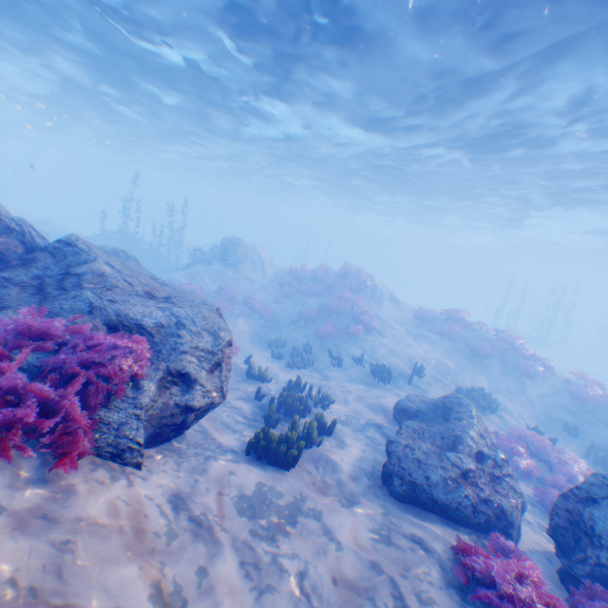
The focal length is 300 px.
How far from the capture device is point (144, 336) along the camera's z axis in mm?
5727

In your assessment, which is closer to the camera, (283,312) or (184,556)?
(184,556)

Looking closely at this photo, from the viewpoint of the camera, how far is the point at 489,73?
1138 centimetres

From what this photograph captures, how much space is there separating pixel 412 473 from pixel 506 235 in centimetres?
4489

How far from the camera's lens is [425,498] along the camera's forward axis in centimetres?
592

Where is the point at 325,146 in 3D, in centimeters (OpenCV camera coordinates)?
(161, -1181, 2283)

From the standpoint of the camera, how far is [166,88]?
18.9 m

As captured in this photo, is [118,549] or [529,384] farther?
[529,384]

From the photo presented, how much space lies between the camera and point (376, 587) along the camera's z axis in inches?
153

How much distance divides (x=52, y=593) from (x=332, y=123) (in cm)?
2122

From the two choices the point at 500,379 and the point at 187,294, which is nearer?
the point at 187,294

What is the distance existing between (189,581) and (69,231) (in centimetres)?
3500

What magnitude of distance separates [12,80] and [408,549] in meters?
37.0

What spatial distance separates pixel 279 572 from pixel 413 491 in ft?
10.8

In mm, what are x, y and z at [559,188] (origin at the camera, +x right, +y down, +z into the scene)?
(17555, -7944, 20922)

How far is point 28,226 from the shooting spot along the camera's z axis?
24.0 ft

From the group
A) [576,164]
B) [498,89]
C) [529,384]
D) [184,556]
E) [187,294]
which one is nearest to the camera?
[184,556]

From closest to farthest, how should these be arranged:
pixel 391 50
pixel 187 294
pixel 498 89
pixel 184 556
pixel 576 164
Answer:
pixel 184 556 < pixel 187 294 < pixel 391 50 < pixel 498 89 < pixel 576 164

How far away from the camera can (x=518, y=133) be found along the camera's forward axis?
49.4 ft

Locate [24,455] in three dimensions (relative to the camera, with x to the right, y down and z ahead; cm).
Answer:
(-308, 167, 335)

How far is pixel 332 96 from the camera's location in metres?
15.4

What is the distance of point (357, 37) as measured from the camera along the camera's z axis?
11.0 m

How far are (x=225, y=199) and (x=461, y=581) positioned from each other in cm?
7664
